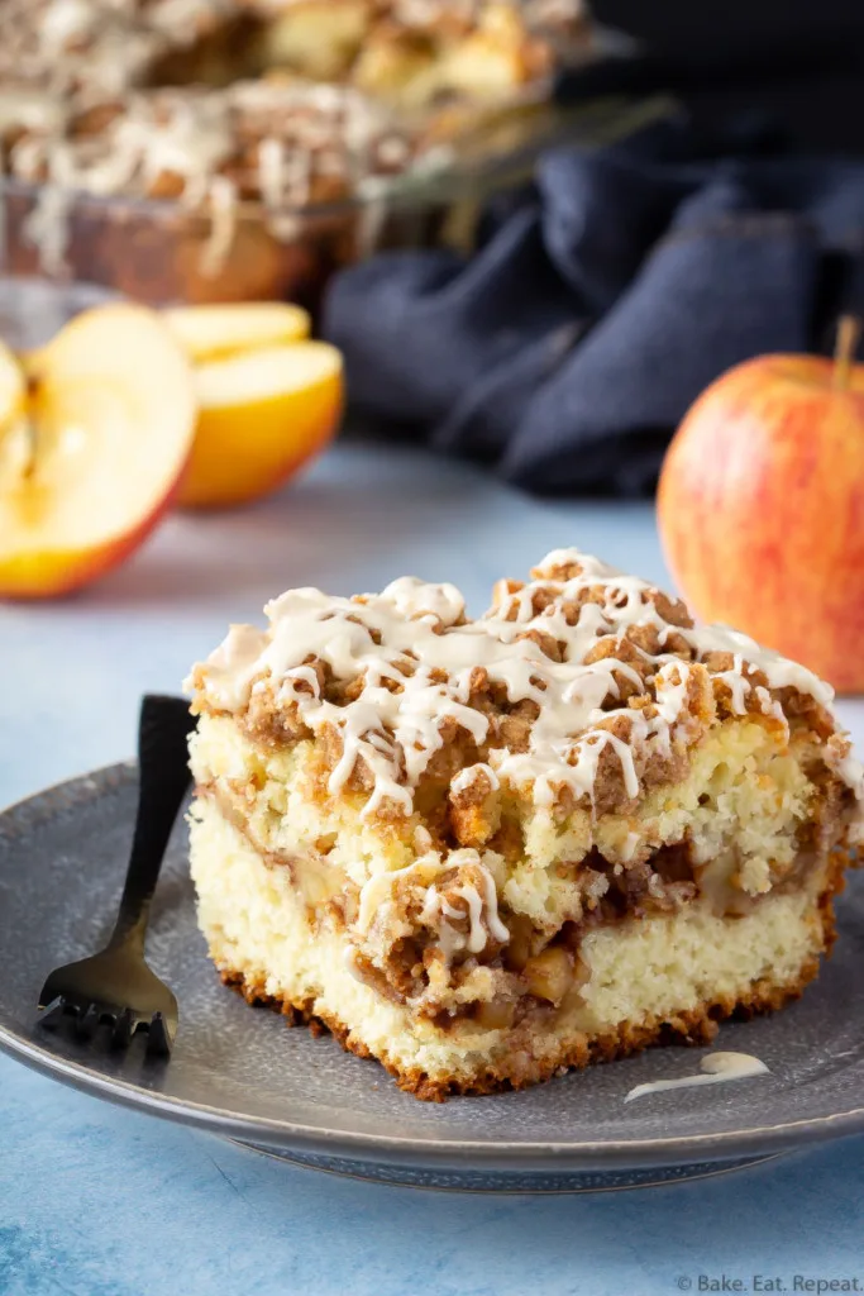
What is the longest dimension of the white glaze drizzle at (x=709, y=1076)? Answer in a sentence. Answer: It comes to about 20 mm.
Tell me the width of the apple slice at (x=261, y=420) in the real world. Tell me briefly. Answer: Around 33 mm across.
How far does the camera sit from the black fork at (x=122, y=954)? Answer in a sentence. Answer: I'd say 405 mm.
Do you think the white glaze drizzle at (x=709, y=1076) or the apple slice at (x=261, y=420) is closer to the camera? Answer in a sentence. Answer: The white glaze drizzle is nearer.
Give the depth of the fork handle at (x=154, y=808) relative to the camera. Tell me briefly. Answer: Roughly 434 mm from the viewpoint.
